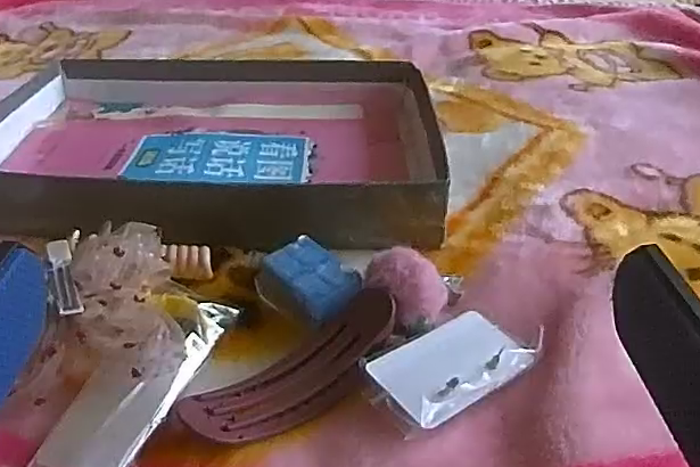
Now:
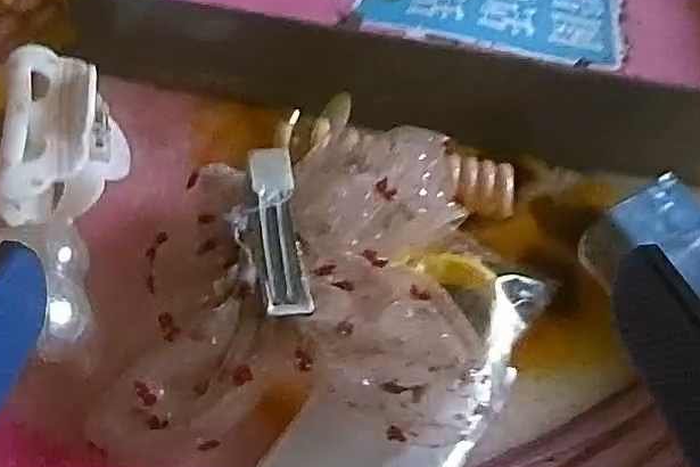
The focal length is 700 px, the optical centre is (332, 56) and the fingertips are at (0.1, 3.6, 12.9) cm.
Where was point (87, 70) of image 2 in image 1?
out of view
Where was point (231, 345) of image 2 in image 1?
[44, 338]
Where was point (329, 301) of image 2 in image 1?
[92, 307]
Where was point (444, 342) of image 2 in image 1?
[152, 318]
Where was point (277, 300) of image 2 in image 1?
[64, 308]
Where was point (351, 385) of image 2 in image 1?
[106, 347]
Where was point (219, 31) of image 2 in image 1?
[31, 194]
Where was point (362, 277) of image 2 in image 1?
[109, 296]
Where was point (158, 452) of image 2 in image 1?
[13, 411]
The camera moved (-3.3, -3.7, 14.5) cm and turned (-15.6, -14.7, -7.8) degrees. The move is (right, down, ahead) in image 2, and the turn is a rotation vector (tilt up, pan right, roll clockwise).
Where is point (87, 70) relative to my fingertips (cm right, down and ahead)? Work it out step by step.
In image 1: out of view, so can't triangulate
Estimated depth ≈ 22.1 cm
Right of the camera ≈ -8.1 cm
Down from the camera ≈ 0.5 cm
From the fingertips = (right, down, depth) − fingertips = (-8.1, 0.5, 22.1) − (0.1, 3.6, 12.9) = (-8.2, -3.1, 9.2) cm
Would closing now pinch that exact spot? no
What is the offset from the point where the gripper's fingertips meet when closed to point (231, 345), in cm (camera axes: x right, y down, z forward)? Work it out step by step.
In image 1: (44, 338)
Lens distortion: too large to triangulate
Estimated depth ≈ 14.3 cm
Right of the camera ≈ -2.2 cm
Down from the camera ≈ 6.3 cm
From the fingertips = (right, down, depth) − fingertips = (-2.2, 6.3, 14.3) − (0.1, 3.6, 12.9) = (-2.3, 2.7, 1.4) cm
Would closing now pinch that exact spot? no
